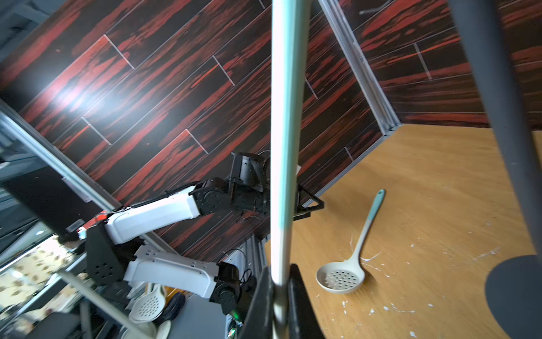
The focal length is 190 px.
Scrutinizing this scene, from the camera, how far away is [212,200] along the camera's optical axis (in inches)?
15.86

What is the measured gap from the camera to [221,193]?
1.318 ft

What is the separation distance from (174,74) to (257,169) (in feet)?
1.557

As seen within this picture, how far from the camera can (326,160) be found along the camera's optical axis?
81.2 cm

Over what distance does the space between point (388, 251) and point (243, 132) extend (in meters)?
0.560

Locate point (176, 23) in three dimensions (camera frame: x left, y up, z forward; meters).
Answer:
(0.312, 0.429, 0.604)

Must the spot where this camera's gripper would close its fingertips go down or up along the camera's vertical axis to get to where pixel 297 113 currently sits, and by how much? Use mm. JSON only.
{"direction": "up", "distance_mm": 65}

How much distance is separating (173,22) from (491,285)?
935mm

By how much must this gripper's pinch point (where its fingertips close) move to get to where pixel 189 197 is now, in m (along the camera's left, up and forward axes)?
(0.178, -0.007, 0.301)

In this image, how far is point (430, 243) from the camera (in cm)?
37.7

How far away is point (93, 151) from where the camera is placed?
0.653m

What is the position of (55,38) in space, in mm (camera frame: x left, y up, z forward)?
(657, 361, 568)

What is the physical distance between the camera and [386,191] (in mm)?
548

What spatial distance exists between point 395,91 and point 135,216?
2.800ft

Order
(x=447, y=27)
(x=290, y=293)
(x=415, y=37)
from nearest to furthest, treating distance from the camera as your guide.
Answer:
1. (x=290, y=293)
2. (x=447, y=27)
3. (x=415, y=37)

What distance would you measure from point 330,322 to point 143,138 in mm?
753

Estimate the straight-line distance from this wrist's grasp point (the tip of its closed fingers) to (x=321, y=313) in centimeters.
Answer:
41.9

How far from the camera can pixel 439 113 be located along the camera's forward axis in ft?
1.933

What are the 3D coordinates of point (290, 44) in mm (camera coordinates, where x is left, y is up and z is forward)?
(-4, 28, 46)

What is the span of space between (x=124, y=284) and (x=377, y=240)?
1.923 feet

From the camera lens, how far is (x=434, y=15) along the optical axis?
0.448 metres

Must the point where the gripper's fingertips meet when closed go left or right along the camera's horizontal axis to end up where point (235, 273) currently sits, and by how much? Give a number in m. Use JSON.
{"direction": "left", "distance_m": 0.101}

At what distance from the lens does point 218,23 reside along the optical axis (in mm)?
621

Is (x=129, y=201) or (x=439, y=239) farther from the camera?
(x=129, y=201)

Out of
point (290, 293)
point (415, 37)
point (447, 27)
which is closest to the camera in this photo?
point (290, 293)

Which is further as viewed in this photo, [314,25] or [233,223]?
[233,223]

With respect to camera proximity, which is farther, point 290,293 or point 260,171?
point 260,171
